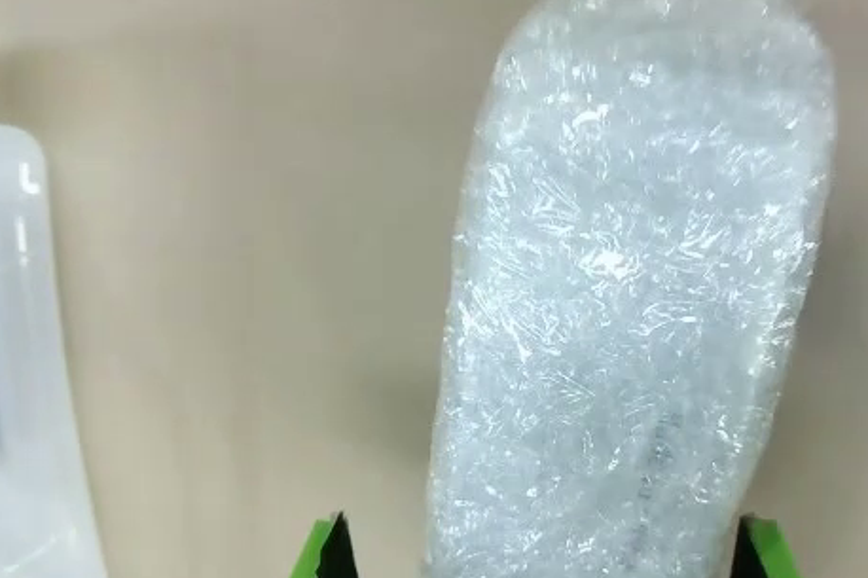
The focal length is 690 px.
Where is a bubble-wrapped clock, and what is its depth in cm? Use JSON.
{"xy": [630, 340], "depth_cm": 9.6}
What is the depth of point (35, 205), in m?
0.209
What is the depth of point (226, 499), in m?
0.233
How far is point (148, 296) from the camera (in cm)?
21.8
